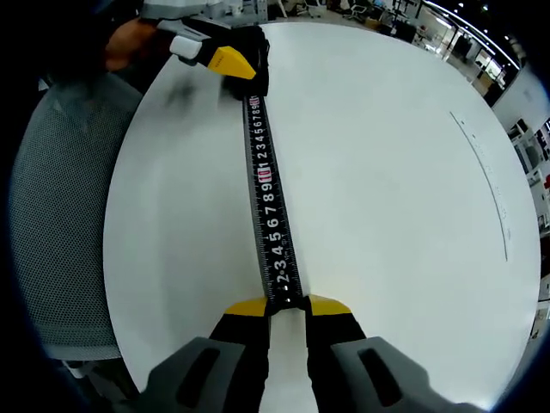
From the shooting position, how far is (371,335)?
0.373 feet

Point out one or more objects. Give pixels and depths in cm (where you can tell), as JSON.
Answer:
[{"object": "blade", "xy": [268, 198], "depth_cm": 13.9}, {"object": "table", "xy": [387, 172], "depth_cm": 15.7}, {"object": "tape measure", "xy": [253, 60], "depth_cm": 14.0}, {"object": "grey mesh chair", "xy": [60, 215]}]

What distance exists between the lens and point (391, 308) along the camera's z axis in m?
0.120

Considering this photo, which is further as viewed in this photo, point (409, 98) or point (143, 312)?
point (409, 98)

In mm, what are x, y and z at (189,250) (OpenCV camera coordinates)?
(-79, 33, 140)

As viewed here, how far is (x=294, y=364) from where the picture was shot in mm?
110

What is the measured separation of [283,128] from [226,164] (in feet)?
0.225

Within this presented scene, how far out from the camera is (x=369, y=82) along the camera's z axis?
20.6cm

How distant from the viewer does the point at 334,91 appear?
194 mm

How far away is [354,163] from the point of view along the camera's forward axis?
160mm

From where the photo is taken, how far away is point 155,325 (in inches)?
4.65

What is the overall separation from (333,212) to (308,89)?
16.4 centimetres

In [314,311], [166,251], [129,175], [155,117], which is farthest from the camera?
[155,117]

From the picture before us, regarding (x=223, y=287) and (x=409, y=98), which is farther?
(x=409, y=98)

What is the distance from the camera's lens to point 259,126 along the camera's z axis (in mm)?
156

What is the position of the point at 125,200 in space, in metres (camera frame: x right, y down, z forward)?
(-0.184, -0.013, 0.157)

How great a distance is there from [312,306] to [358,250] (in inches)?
2.66

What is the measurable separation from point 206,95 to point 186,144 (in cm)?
9.2
